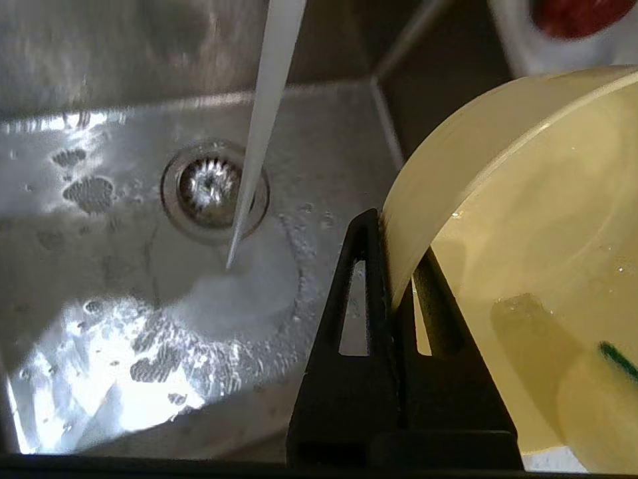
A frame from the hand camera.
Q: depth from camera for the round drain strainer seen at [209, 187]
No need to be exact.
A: 49 centimetres from the camera.
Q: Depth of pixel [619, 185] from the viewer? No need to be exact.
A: Close to 15 centimetres.
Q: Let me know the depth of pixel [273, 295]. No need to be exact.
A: Maybe 49 centimetres.
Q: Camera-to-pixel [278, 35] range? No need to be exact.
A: It's about 17 centimetres away.
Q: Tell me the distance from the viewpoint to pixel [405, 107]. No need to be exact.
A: Depth: 52 centimetres.
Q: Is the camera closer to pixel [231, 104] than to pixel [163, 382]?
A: No.
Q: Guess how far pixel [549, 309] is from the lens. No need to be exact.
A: Roughly 17 centimetres from the viewpoint.
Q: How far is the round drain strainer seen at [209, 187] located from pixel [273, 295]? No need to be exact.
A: Roughly 14 centimetres.
